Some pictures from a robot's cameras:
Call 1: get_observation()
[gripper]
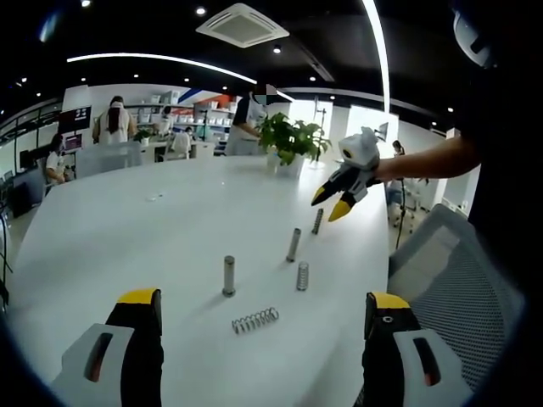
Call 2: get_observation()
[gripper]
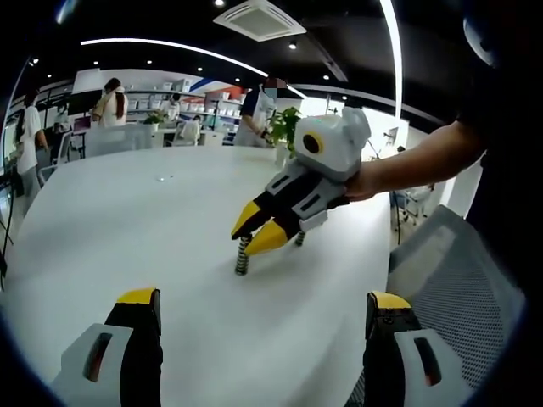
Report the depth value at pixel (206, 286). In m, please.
0.19
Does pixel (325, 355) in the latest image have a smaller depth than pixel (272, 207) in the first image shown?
Yes
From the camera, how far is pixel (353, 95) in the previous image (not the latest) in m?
3.97
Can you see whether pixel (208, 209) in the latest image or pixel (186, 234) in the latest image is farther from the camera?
pixel (208, 209) in the latest image
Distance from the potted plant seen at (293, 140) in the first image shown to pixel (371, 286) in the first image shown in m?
0.76
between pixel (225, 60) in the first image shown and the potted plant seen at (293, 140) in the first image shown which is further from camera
pixel (225, 60) in the first image shown
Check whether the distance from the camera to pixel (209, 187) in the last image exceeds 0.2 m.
Yes
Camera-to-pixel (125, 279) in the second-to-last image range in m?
0.18
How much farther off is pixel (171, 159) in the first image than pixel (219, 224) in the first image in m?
2.12
